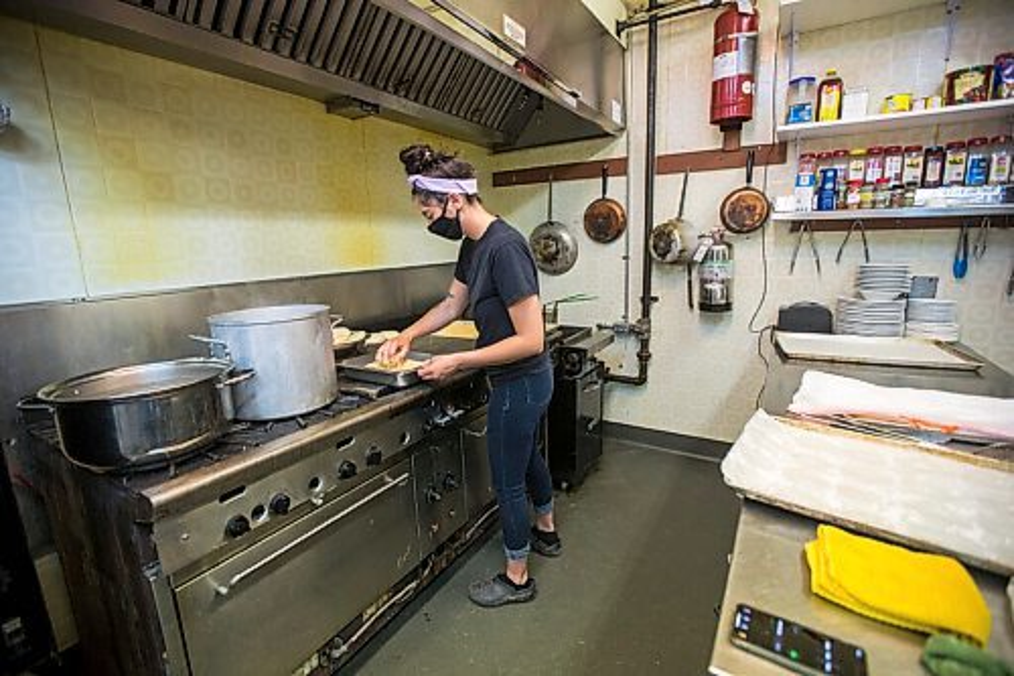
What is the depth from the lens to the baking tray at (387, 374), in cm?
162.2
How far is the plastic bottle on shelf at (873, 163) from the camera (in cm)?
224.6
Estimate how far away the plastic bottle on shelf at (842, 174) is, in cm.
231.6
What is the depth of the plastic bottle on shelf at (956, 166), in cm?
208.6
